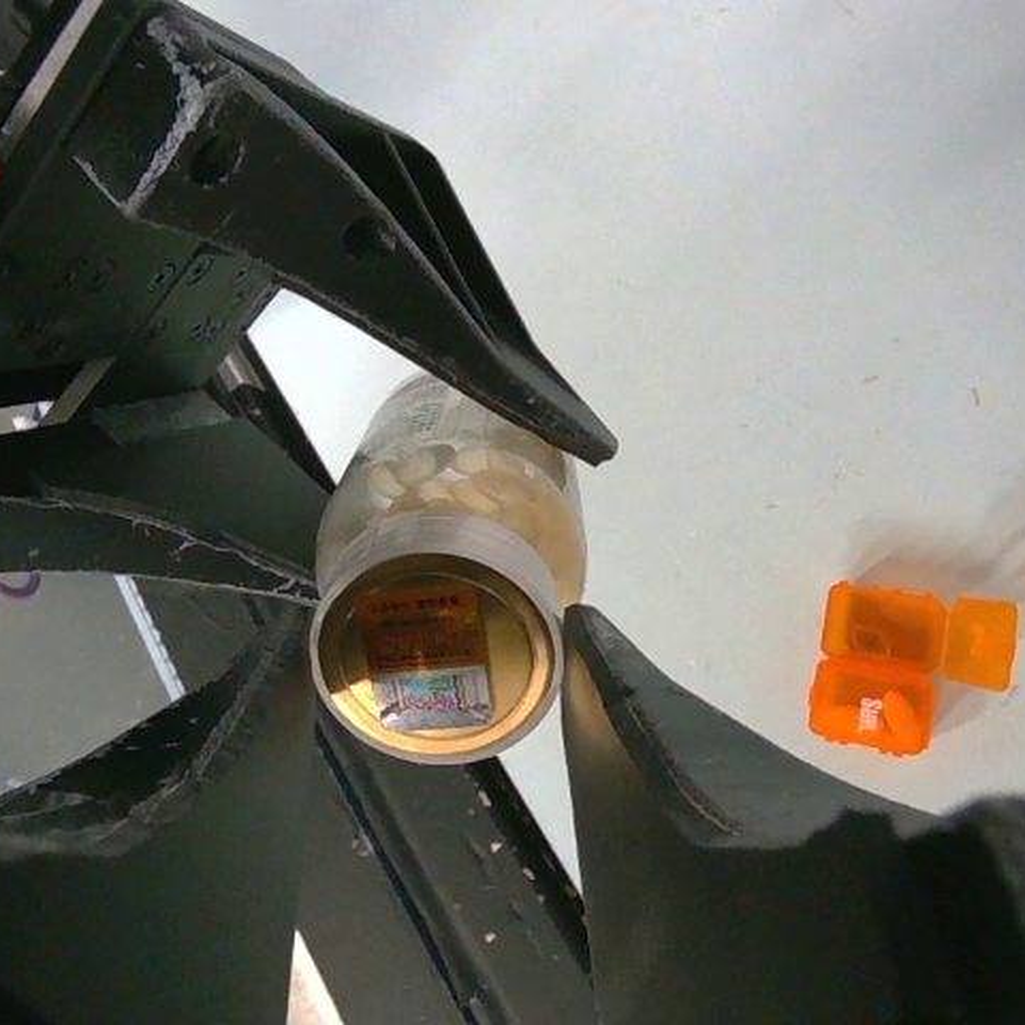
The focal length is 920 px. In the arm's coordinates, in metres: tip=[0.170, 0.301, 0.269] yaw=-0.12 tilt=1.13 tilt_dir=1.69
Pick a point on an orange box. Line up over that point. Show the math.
Orange box: pixel (889, 677)
Going straight down, the gripper lands at: (719, 665)
Gap right in the image: about 0.062 m
Gap up in the image: about -0.006 m
Image right, in the arm's axes = (cos(yaw), sin(yaw)) = (cos(-0.12), sin(-0.12)) = (0.993, -0.120)
Image up, in the arm's axes = (-sin(yaw), cos(yaw)) = (0.120, 0.993)
Move = gap right * image right + gap up * image up = 0.062 * (0.993, -0.120) + (-0.006) * (0.120, 0.993) = (0.061, -0.013) m
Goal = tip + move = (0.170, 0.301) + (0.061, -0.013) = (0.231, 0.288) m
Distance to move = sqrt(0.061^2 + (-0.013)^2) = 0.062 m
Lined up before moving (within 0.02 m)? 0.062 >= 0.02, so no
